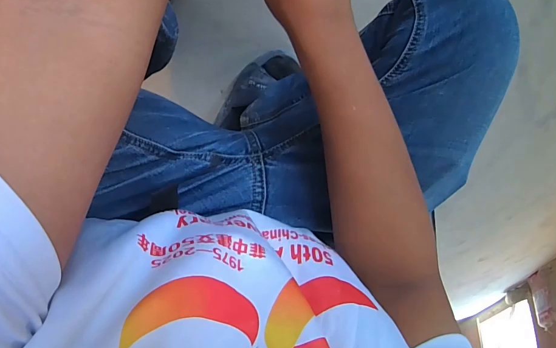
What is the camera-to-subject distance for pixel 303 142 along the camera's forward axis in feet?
1.178

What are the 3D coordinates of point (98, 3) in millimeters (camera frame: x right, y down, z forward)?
(-75, -73, 135)

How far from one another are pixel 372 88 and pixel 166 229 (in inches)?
7.20

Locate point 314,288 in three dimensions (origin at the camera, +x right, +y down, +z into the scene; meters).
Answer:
(0.028, 0.077, 0.245)

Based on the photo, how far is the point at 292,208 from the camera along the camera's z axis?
35.2 cm

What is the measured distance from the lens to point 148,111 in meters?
0.289

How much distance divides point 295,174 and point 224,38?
357 millimetres

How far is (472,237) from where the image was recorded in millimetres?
1447

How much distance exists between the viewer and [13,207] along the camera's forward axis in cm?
9.8

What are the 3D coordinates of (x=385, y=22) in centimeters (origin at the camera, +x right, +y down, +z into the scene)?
(11.8, -14.7, 35.6)

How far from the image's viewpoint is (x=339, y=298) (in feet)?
0.780

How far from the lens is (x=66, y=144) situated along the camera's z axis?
11.5 centimetres

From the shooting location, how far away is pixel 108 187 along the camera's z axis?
0.847 feet

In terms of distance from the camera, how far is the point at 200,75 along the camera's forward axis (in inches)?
25.85

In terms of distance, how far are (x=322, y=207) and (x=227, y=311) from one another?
0.601 feet
